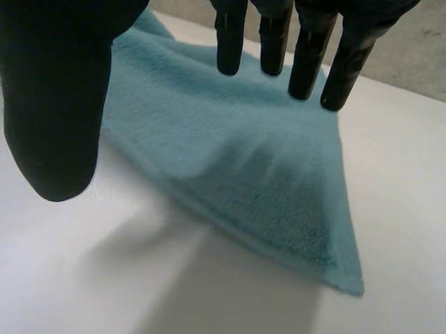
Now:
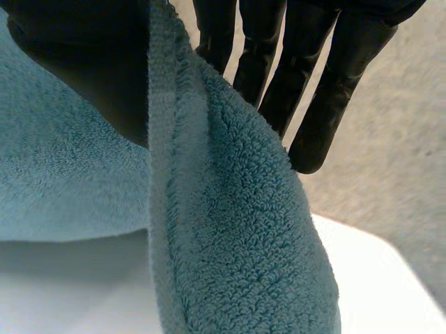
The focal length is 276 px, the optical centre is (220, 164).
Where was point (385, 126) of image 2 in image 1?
out of view
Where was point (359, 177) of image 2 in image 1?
out of view
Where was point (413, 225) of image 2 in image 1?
out of view
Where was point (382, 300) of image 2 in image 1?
out of view
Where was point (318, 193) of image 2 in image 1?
[441, 72]
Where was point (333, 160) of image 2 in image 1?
out of view
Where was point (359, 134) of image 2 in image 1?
out of view
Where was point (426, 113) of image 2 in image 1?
out of view
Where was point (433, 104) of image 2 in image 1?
out of view
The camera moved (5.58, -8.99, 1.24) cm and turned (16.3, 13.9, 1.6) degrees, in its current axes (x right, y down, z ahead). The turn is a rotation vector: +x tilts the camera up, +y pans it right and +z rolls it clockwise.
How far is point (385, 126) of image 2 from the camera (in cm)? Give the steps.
Match in image 1: out of view, so can't triangulate
Depth: about 57.7 cm
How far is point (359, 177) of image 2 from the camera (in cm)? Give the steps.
Match in image 1: out of view, so can't triangulate
Depth: about 61.1 cm
